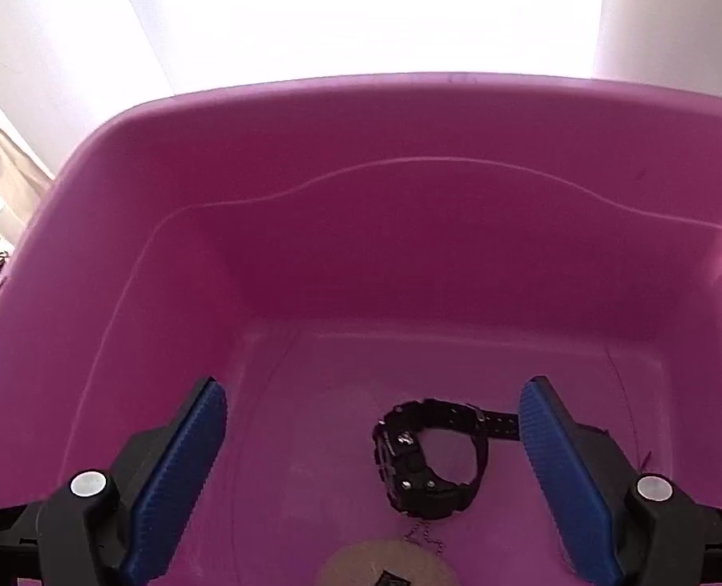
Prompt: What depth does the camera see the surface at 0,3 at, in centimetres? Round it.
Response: About 19 centimeters

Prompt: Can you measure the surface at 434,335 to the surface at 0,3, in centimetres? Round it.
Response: About 35 centimeters

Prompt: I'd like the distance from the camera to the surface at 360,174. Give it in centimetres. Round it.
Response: About 22 centimeters

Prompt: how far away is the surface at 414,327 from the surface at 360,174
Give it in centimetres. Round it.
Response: About 13 centimeters

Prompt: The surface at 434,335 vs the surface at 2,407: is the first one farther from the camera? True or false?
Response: True

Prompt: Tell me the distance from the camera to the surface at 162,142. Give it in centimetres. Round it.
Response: About 22 centimeters

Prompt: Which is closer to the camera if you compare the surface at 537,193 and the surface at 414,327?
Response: The surface at 537,193

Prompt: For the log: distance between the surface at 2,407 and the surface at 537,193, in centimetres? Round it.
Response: About 25 centimeters

